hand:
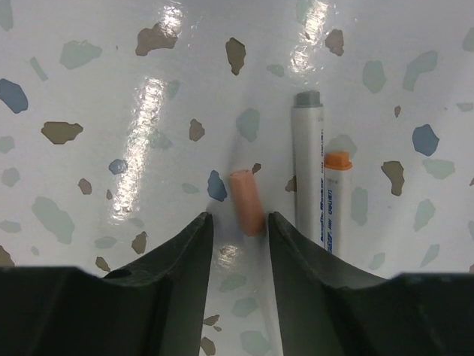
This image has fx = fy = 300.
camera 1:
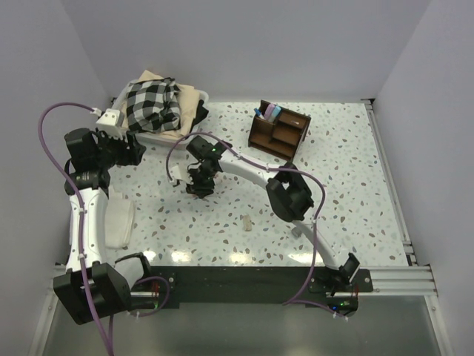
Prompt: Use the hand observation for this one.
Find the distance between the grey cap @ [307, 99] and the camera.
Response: About 13.7 cm.

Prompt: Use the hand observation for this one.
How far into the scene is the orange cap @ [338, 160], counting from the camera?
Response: About 14.0 cm.

